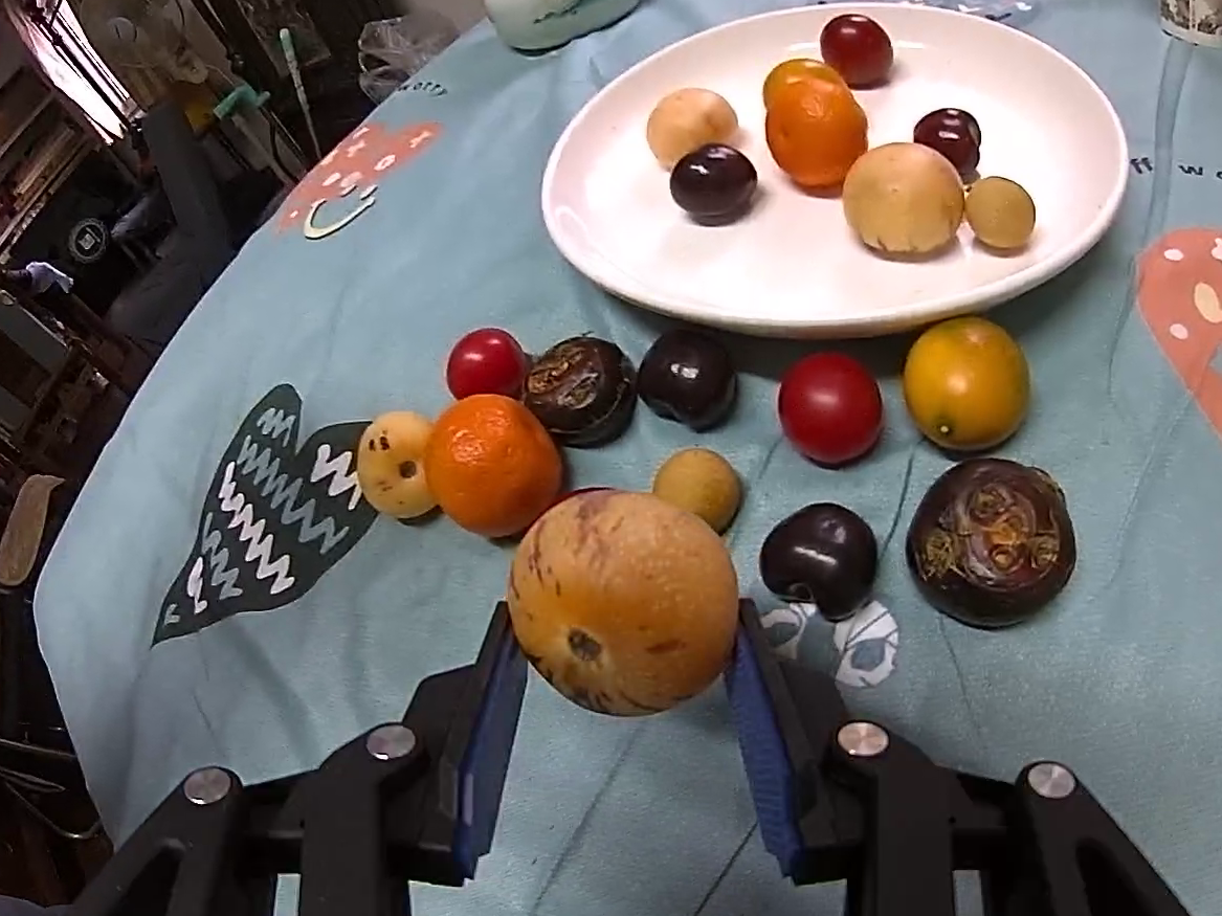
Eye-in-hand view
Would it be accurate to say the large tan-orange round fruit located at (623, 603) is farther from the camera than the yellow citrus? no
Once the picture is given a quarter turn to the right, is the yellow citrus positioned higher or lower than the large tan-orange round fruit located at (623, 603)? lower
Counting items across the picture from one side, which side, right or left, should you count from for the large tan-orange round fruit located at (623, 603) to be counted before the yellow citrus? left
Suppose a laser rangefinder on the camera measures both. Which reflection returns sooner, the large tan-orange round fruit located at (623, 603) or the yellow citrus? the large tan-orange round fruit
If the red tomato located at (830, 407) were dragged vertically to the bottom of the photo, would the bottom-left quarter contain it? no
